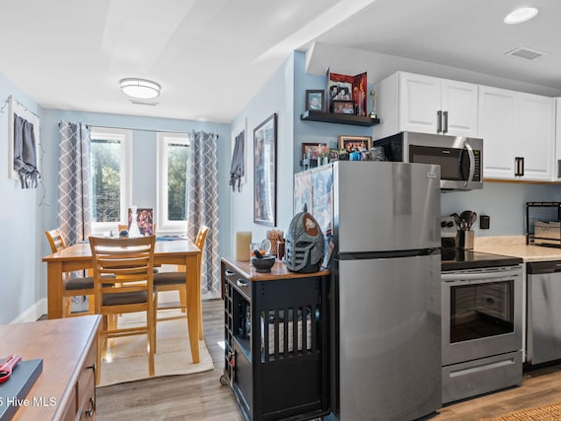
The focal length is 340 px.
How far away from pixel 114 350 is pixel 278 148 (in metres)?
2.32

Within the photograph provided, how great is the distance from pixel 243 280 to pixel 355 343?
0.73 metres

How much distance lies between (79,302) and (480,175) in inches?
176

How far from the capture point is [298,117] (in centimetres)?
253

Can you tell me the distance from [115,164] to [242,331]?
10.6 ft

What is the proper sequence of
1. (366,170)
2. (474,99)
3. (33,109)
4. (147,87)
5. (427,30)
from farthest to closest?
(33,109) → (147,87) → (474,99) → (427,30) → (366,170)

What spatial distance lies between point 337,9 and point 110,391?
297 cm

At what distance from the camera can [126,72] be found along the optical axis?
10.0 ft

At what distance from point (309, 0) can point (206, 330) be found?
3.09 meters

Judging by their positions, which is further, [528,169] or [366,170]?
[528,169]

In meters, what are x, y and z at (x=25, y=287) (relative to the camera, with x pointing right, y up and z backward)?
(-2.76, -0.83, -3.64)

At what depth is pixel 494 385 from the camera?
2319mm

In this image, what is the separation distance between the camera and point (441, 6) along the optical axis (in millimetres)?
1963

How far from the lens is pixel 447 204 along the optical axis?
120 inches

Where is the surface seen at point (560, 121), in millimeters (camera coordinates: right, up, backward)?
(2570, 814, -3070)

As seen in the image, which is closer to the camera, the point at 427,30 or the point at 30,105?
the point at 427,30

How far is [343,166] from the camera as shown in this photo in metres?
1.83

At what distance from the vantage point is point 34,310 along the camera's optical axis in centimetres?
384

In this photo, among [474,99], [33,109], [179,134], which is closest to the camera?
[474,99]

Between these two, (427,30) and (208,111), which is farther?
(208,111)

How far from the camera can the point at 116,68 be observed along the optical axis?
2.96m

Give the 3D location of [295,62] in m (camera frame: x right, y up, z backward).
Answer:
(0.11, 1.12, -2.54)

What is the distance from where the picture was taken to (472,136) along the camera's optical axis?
2739mm
